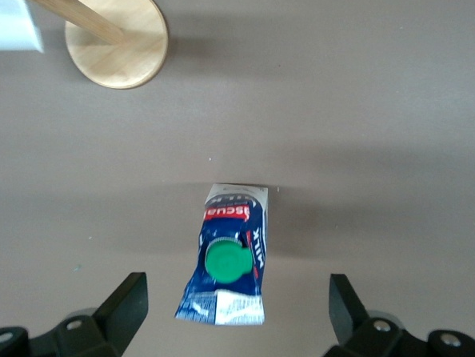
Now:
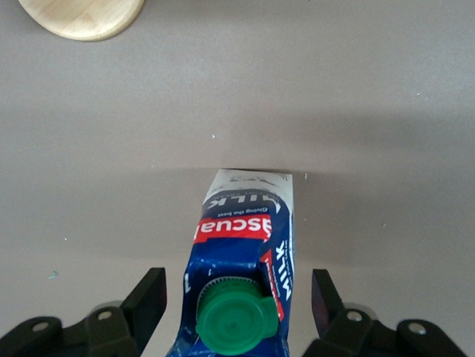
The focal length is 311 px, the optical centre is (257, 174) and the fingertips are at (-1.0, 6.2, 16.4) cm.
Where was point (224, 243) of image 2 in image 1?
[221, 220]
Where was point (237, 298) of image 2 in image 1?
[229, 248]
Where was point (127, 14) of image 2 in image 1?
[151, 72]
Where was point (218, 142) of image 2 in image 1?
[213, 164]
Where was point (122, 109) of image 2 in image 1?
[142, 138]
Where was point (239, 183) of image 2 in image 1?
[229, 191]
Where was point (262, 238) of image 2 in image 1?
[244, 218]
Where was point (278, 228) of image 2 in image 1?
[255, 218]
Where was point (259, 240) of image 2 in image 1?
[242, 219]
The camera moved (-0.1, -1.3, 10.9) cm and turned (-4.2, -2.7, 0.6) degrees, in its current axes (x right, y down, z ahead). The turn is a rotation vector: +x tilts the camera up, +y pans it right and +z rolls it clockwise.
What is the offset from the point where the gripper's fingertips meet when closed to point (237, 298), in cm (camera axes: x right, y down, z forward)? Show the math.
Same point in image 1: (229, 248)
Lens distortion: small
With the camera's turn undone = (229, 248) rotated by (4.2, 2.7, -0.6) degrees = (245, 224)
Disparity in y = 224 - 298 = -74 px
Pixels from centre = 224 - 174 = 50 px
Depth = (focal length * move down - pixels from centre * move ahead) / disparity = (311 * (-1.3) - 50 * 10.9) / (-74) = (-404.3 - 545) / (-74) = -949.3 / (-74) = 12.8 cm
Right of the camera = (x - centre x) * depth / focal length = (237 - 257) * 12.8 / 311 = -0.8 cm
Down from the camera = (y - centre y) * depth / focal length = (298 - 174) * 12.8 / 311 = 5.1 cm
Offset = (right, down, depth) - fingertips = (-0.8, 5.1, 12.8) - (-1.0, 6.2, 16.4) = (0.2, -1.1, -3.6) cm
Between the fingers? maybe
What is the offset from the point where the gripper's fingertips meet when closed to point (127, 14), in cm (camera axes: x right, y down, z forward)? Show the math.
Same point in image 1: (151, 72)
Lens distortion: small
With the camera's turn undone = (151, 72) rotated by (4.2, 2.7, -0.6) degrees = (163, 49)
Disparity in x = 163 - 127 = 36 px
Pixels from centre = 163 - 257 = -94 px
Depth = (focal length * move right - pixels from centre * move ahead) / disparity = (311 * (-0.1) - (-94) * 10.9) / 36 = (-31.1 - (-1024.6)) / 36 = 993.5 / 36 = 27.6 cm
Right of the camera ≈ -11.6 cm
Down from the camera ≈ -14.4 cm
Offset = (right, down, depth) - fingertips = (-11.6, -14.4, 27.6) - (-1.0, 6.2, 16.4) = (-10.6, -20.6, 11.2) cm
Between the fingers? no
